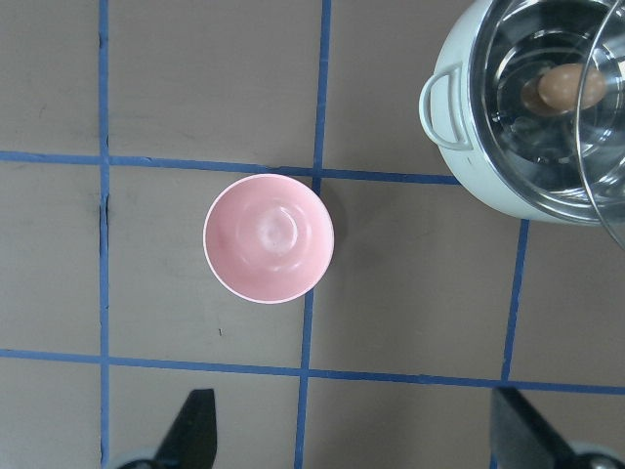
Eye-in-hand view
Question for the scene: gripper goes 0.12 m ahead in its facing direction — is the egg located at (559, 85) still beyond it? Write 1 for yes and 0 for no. 1
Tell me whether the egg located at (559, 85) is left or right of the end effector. right
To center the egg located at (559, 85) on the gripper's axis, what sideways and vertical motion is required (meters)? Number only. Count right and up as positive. (0.216, 0.170)
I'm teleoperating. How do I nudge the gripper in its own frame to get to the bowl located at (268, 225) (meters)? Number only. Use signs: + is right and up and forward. (-0.066, 0.032, 0.354)
